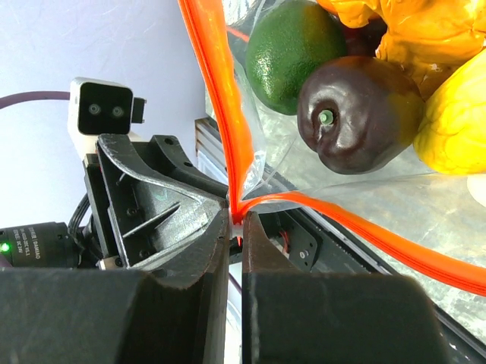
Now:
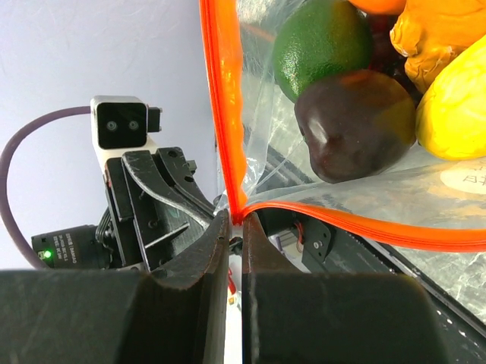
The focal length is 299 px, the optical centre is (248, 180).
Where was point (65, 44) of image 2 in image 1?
[30, 45]
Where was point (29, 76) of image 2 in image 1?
out of view
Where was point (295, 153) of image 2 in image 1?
[278, 160]
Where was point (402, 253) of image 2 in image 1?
[390, 264]
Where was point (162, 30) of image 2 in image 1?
[137, 31]
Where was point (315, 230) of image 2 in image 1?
[301, 239]
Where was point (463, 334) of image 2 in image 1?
[454, 346]
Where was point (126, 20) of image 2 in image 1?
[98, 19]
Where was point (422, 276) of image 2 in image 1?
hidden
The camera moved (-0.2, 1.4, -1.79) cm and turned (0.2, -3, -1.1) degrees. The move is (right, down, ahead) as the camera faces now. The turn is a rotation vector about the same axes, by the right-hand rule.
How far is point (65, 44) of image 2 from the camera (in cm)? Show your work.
Match in image 1: (30, 45)
Lens distortion: small
Corrected for the turn = (30, 45) rotated by (-0.2, 3, 1.1) degrees = (56, 47)
Shift in x = 56 - 65 = -9 px, too small to triangulate
Estimated depth ~ 47.5 cm
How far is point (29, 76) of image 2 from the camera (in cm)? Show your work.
Match in image 1: out of view, so can't triangulate
Estimated depth ~ 47.6 cm
